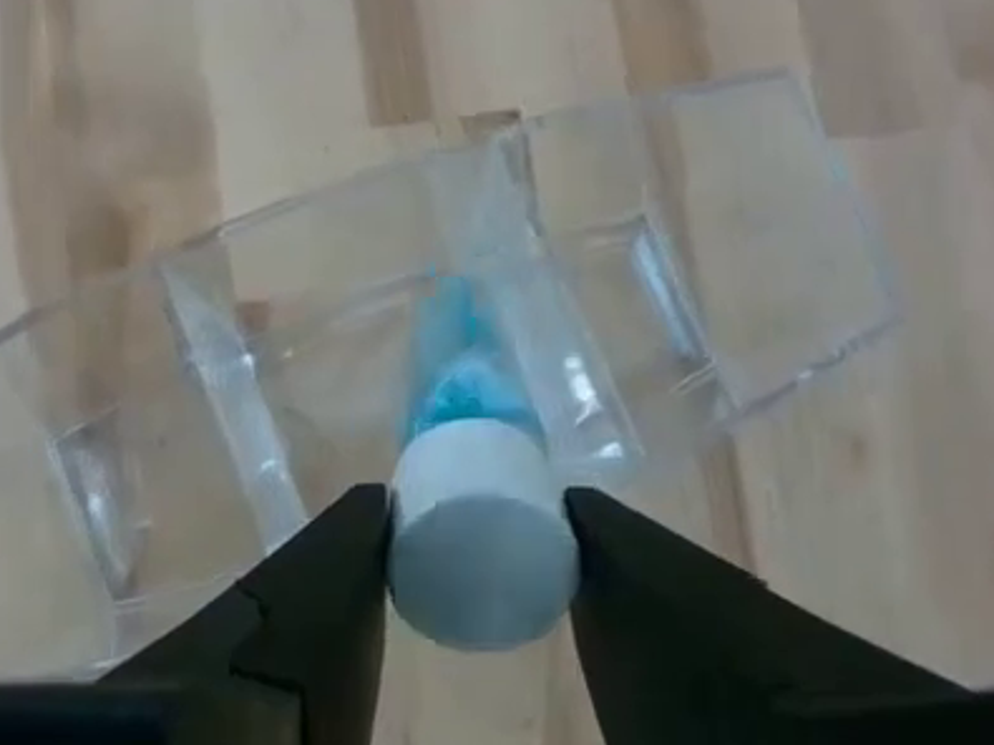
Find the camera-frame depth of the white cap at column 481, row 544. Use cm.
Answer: About 9.2 cm from the camera.
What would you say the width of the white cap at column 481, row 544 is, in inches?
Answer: Around 0.8 in, I'd say.
